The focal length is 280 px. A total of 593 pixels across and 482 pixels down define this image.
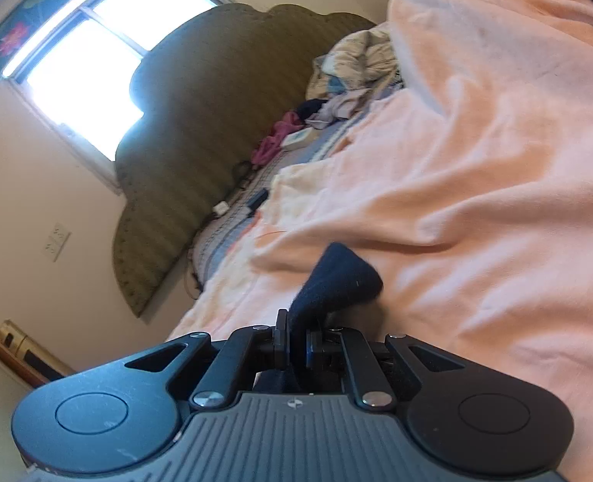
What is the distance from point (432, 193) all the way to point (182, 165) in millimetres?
1123

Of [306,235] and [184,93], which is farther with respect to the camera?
[184,93]

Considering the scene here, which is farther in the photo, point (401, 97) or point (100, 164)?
point (100, 164)

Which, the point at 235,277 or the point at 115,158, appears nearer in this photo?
the point at 235,277

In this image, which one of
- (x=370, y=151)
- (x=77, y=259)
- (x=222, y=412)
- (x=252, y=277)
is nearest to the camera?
(x=222, y=412)

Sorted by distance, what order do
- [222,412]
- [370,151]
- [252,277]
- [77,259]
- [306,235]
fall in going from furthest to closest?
[77,259], [252,277], [370,151], [306,235], [222,412]

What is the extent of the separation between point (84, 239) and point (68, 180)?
28.0cm

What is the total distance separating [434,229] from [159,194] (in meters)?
1.139

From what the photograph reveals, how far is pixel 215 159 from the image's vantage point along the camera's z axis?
114.2 cm

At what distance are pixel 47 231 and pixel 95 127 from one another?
0.514m

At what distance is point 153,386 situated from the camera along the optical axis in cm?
5.4

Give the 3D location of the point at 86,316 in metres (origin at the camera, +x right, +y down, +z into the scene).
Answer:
(-0.937, 0.334, 0.995)

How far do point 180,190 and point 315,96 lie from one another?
69.4cm

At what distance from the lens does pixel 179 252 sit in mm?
1130

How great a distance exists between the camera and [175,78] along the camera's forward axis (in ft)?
3.374

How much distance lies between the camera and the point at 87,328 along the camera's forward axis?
3.269ft

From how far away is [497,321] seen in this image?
9.9 centimetres

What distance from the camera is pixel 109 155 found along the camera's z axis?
1.021 m

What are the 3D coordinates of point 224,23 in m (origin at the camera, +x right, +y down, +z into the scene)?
(-0.345, -1.064, 1.065)

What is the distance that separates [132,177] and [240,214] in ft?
1.998

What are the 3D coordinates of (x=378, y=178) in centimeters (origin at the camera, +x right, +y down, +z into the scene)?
(7.7, -5.8, 25.6)

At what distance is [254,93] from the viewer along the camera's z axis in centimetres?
116.9

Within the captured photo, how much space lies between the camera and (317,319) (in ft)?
0.339
